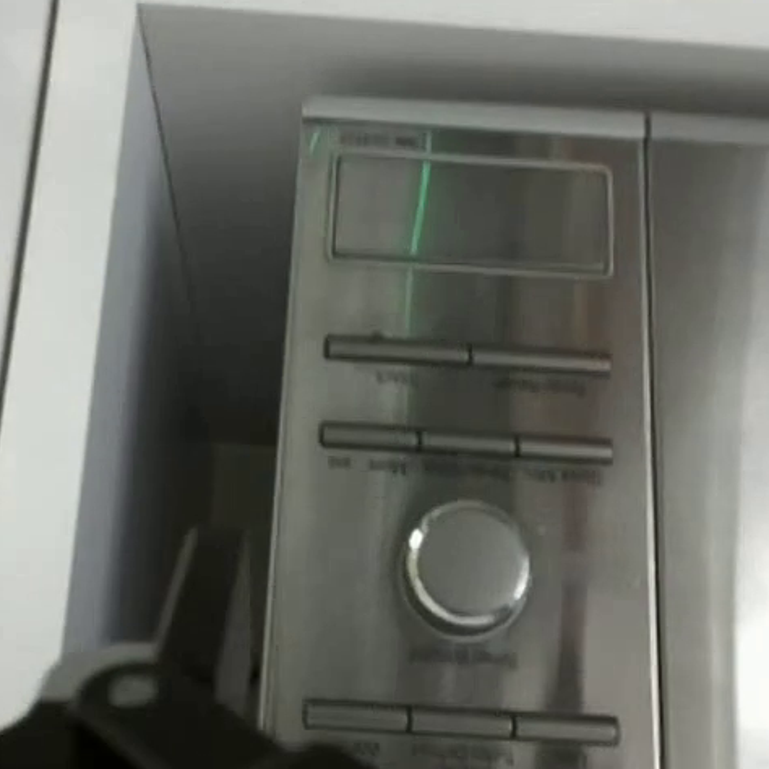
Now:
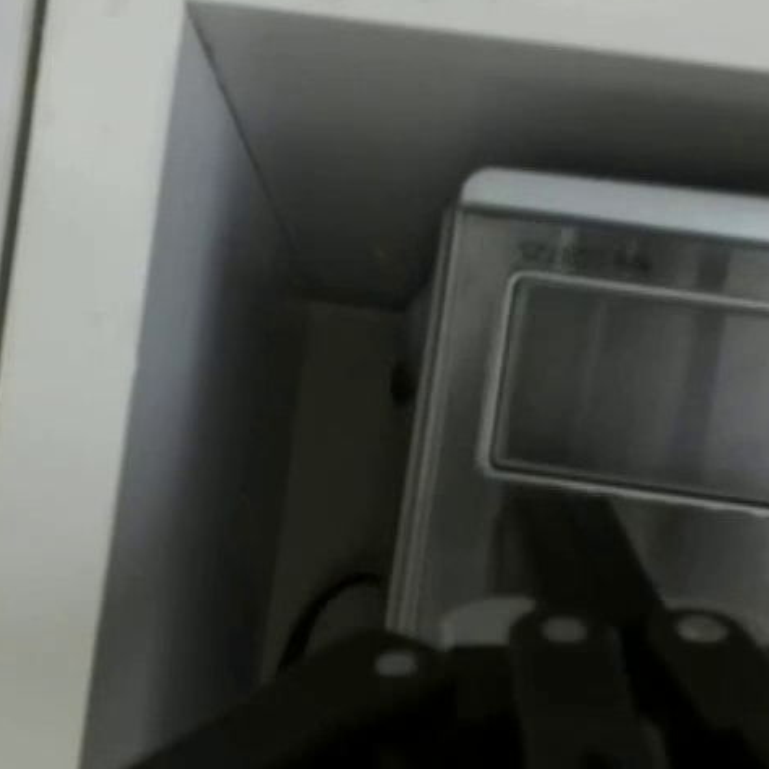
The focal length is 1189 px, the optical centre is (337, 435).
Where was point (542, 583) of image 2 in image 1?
on the gripper
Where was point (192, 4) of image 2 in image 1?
[140, 5]
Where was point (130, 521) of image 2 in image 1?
[112, 304]
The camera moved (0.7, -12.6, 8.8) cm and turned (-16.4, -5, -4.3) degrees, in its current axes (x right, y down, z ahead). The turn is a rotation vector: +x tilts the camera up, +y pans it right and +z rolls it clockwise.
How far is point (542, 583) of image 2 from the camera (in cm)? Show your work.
In image 1: it moves with the camera, so can't triangulate
Depth by eye: about 14.0 cm
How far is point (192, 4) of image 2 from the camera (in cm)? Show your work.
In image 1: (140, 5)
Lens distortion: small
With the camera's turn undone = (140, 5) rotated by (16.4, 5, 4.3) degrees = (274, -443)
Shift in y = -443 - 4 = -447 px
Pixels from centre = -443 - 435 = -878 px
Depth = (focal length * move down - pixels from centre * move ahead) / shift = (1189 * (-12.6) - (-878) * 8.8) / (-447) = (-14981.4 - (-7726.4)) / (-447) = -7255 / (-447) = 16.2 cm
